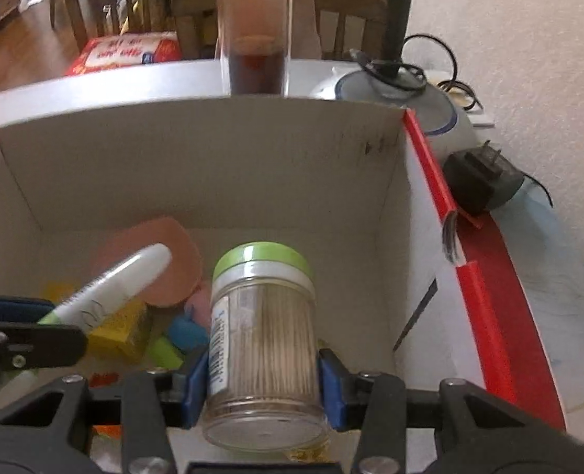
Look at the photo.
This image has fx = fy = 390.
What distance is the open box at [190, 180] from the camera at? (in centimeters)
25.5 centimeters
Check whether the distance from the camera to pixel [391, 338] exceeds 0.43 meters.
no
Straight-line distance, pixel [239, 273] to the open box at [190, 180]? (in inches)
5.2 inches
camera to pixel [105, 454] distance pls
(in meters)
0.175 meters
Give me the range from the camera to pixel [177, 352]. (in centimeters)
20.6 centimeters
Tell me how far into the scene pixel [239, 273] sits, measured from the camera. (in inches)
5.7 inches
